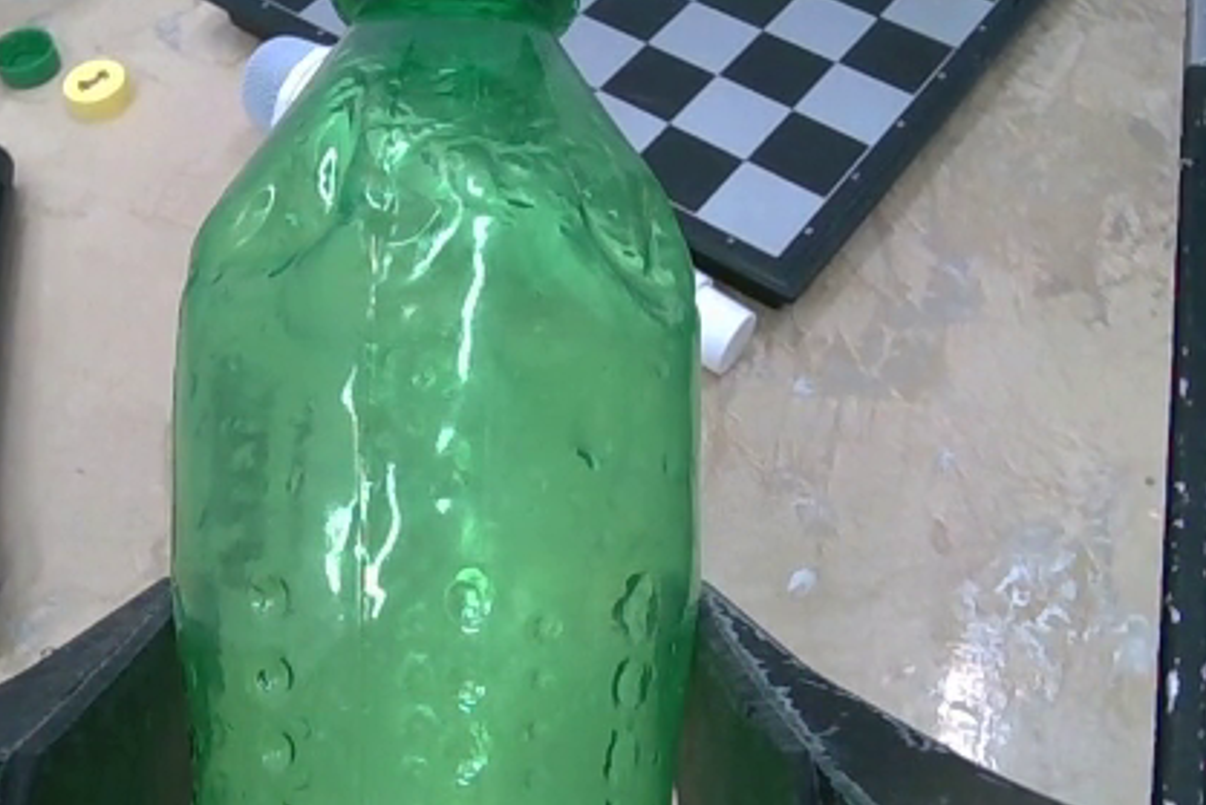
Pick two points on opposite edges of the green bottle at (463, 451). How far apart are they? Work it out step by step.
Physical size ≈ 5.6 cm
Endpoints: (174, 451), (696, 451)
Apparent size = 696 - 174 = 522 px
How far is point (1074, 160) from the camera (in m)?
0.456
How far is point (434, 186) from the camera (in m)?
0.113
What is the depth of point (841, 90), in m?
0.457
